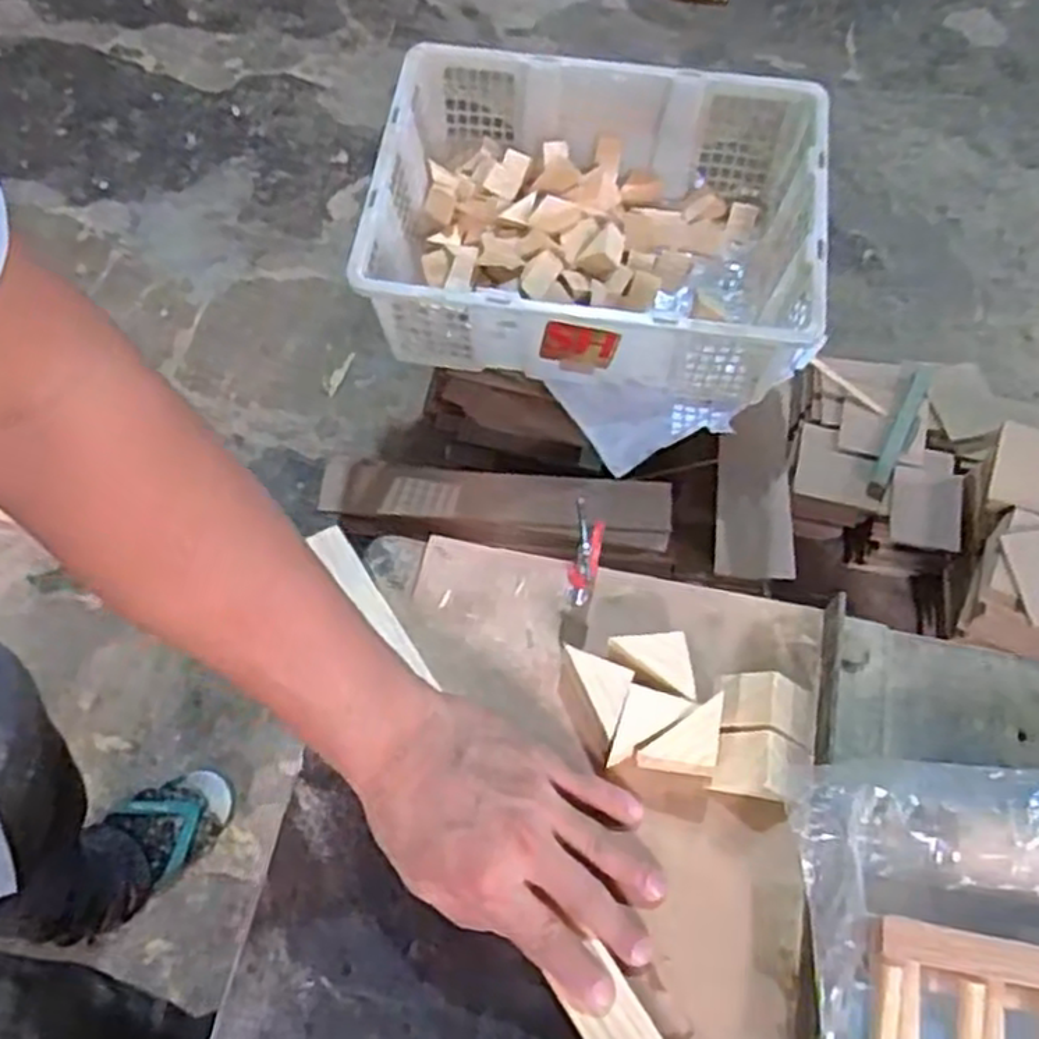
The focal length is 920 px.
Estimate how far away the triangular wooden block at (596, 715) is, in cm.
53.3
